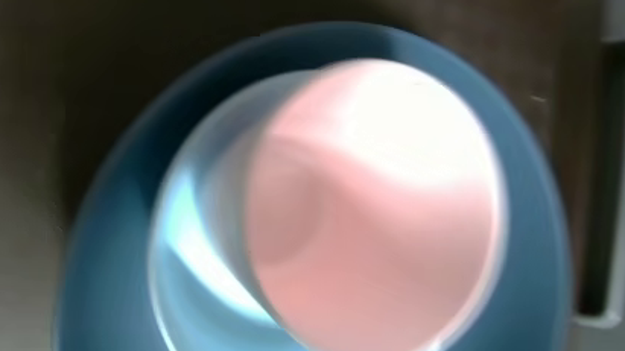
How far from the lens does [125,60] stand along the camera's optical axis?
0.599 ft

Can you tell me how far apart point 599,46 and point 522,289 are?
146 mm

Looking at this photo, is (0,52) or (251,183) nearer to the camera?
(251,183)

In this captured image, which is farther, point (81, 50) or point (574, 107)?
point (574, 107)

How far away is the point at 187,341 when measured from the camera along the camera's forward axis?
0.18 metres

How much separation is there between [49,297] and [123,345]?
0.114ft

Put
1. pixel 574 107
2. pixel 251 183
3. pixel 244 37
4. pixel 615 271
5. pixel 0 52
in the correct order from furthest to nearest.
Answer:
pixel 574 107 → pixel 615 271 → pixel 244 37 → pixel 0 52 → pixel 251 183

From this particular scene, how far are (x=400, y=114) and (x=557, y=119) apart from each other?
0.19m

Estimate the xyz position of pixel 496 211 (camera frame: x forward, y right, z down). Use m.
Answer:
(0.136, 0.048, 0.010)

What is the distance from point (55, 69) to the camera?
171 mm

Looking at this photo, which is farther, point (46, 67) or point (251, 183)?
point (46, 67)

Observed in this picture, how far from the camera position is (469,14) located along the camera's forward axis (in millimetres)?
259

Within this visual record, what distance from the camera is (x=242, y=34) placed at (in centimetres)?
20.4

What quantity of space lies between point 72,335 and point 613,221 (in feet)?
0.86

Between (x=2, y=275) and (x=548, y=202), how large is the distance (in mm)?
215

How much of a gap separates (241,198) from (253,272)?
17 millimetres

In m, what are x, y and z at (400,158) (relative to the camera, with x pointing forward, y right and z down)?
(0.133, 0.022, -0.004)

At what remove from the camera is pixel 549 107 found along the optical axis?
285mm

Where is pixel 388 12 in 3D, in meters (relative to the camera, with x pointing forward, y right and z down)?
(0.237, 0.034, -0.074)

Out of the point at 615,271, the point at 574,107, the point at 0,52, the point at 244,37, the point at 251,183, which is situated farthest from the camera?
the point at 574,107

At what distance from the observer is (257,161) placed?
11.1 cm

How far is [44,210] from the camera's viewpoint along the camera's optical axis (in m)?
0.17

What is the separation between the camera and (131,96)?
0.601ft
